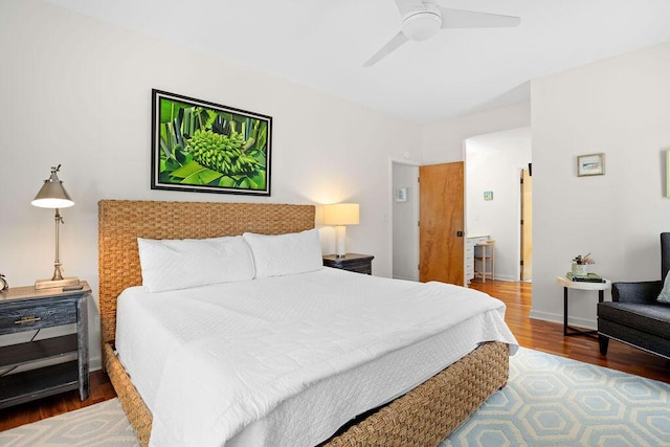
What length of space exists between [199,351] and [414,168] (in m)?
5.00

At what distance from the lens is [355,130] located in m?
4.53

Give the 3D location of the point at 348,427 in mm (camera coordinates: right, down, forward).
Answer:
(51, 799, 1333)

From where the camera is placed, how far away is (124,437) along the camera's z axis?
5.90 ft

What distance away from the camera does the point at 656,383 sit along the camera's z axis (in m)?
2.33

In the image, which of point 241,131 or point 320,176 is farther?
point 320,176

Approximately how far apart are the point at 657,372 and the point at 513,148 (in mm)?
4582

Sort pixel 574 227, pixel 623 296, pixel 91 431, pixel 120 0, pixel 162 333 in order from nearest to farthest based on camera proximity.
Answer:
1. pixel 162 333
2. pixel 91 431
3. pixel 120 0
4. pixel 623 296
5. pixel 574 227

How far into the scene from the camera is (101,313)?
2.52 m

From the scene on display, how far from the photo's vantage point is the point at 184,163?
9.77 ft

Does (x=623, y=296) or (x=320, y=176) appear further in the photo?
(x=320, y=176)

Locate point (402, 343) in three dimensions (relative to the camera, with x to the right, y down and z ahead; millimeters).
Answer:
(289, 515, 1457)

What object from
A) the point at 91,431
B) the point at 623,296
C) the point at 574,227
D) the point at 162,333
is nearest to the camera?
the point at 162,333

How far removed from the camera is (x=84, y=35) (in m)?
2.52

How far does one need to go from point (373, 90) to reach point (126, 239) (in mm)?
3057

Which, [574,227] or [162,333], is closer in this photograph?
[162,333]

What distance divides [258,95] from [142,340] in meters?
2.63

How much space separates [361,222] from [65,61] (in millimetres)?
3381

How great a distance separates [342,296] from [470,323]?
0.77m

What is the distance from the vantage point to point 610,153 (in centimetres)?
335

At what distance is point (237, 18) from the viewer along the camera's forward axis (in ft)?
8.48

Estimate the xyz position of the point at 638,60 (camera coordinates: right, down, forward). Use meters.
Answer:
(2.84, -1.53, 3.19)

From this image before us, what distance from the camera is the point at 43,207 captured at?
234 centimetres
